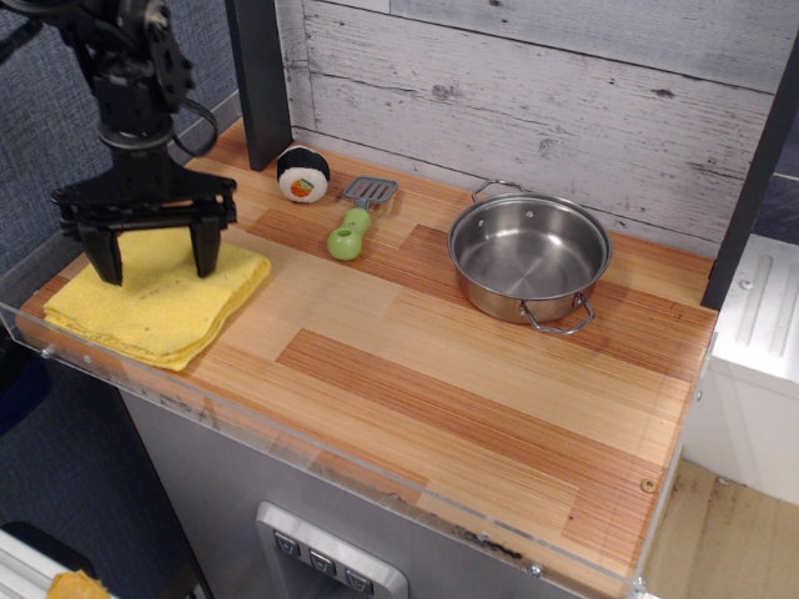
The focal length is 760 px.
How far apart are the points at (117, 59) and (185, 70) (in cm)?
3.5
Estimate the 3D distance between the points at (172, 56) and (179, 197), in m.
0.086
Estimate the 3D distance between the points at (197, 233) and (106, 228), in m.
0.052
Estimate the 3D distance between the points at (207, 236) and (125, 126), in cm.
8.8
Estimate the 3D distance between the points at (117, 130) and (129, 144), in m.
0.011
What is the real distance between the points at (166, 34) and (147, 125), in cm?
4.9
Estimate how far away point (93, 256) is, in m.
0.454
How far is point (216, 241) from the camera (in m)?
0.471
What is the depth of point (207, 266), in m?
0.486
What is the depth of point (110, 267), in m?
0.465
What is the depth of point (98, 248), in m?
0.451
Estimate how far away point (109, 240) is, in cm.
45.5
